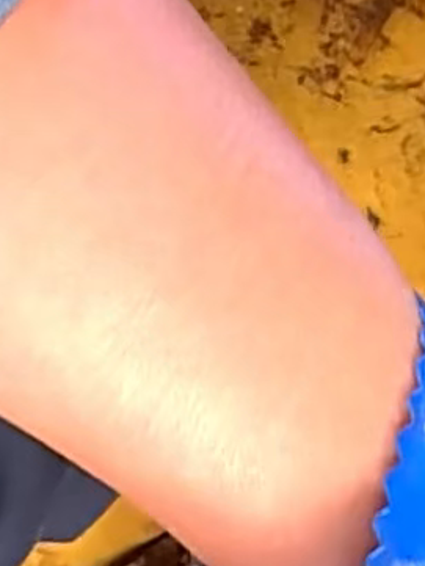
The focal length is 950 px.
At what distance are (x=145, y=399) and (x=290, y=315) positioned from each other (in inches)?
1.07

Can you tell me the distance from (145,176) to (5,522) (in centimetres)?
13.4

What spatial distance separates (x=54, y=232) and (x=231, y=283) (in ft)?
0.097

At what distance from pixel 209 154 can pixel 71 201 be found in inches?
0.99

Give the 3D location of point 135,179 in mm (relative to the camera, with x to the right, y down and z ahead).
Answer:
(-12, -17, 155)

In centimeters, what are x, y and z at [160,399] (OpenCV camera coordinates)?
(-0.8, 1.8, 15.8)

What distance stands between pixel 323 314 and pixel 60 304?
43 millimetres

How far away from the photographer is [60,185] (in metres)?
0.152

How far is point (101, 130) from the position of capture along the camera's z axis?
0.154 m

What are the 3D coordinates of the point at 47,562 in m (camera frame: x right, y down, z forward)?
(-0.108, 0.183, 0.671)

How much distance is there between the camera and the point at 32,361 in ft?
0.525

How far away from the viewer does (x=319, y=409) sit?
15.8 cm

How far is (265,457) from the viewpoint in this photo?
158 mm

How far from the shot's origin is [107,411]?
0.160 meters

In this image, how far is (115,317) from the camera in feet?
0.510

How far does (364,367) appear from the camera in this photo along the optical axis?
0.529 ft

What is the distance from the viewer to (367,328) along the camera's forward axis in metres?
0.164

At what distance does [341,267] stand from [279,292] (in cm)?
1.4
